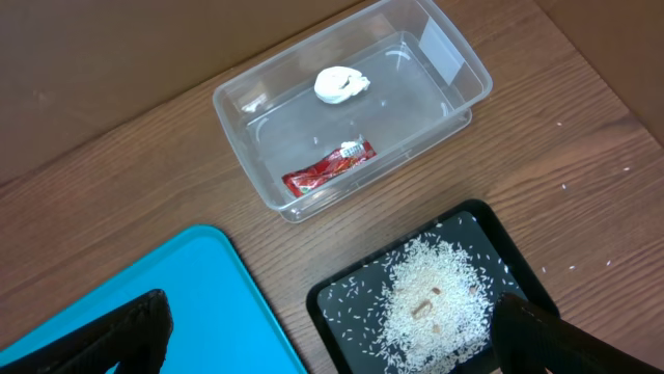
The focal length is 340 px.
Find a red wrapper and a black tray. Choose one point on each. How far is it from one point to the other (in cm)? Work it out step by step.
Red wrapper: at (356, 151), depth ≈ 49.2 cm
Black tray: at (471, 226), depth ≈ 47.0 cm
Offset across the image ≈ 19.3 cm
Depth offset = 49.2 - 47.0 = 2.2 cm
Straight-line distance = √(offset across the image² + depth offset²) = √(19.3² + 2.2²) = 19.4 cm
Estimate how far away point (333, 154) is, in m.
0.493
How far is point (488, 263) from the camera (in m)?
0.457
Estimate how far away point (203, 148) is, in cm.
53.0
